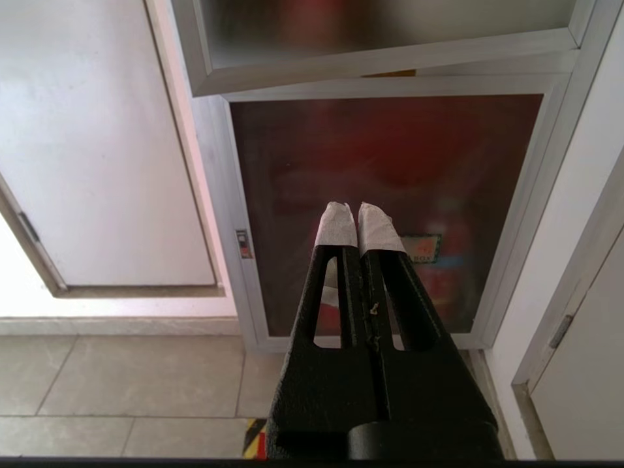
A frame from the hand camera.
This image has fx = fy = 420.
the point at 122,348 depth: 141.0 centimetres
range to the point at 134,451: 114.7 centimetres
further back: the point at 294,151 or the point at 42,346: the point at 42,346
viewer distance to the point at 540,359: 91.7 centimetres
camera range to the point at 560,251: 79.6 centimetres
